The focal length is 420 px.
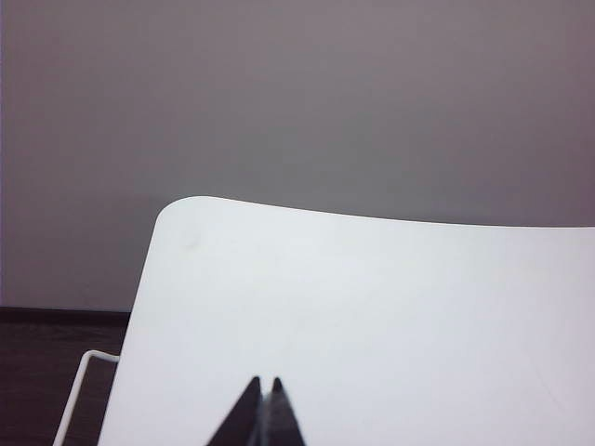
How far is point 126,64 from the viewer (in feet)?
2.31

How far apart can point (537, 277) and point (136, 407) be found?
412mm

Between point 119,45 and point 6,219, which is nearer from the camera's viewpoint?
point 119,45

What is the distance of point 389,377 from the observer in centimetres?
33.5

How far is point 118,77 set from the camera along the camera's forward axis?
2.356 feet

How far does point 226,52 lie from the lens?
2.303ft

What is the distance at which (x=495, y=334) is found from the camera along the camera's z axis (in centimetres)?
38.8

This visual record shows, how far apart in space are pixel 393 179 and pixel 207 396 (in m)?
0.67

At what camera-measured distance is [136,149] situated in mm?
806

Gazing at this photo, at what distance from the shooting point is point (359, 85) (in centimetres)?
74.8

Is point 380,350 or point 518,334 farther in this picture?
point 518,334

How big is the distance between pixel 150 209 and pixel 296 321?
2.087ft

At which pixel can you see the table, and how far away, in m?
(371, 307), 0.391 m

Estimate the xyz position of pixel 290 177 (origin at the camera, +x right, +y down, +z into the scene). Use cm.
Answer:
(-3.1, -9.5, 86.6)

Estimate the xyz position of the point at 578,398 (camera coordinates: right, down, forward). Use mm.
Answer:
(223, 142, 345)

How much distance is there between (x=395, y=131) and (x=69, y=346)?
3.230 feet

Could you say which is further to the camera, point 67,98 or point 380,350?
point 67,98

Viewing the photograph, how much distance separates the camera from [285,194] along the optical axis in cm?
89.2
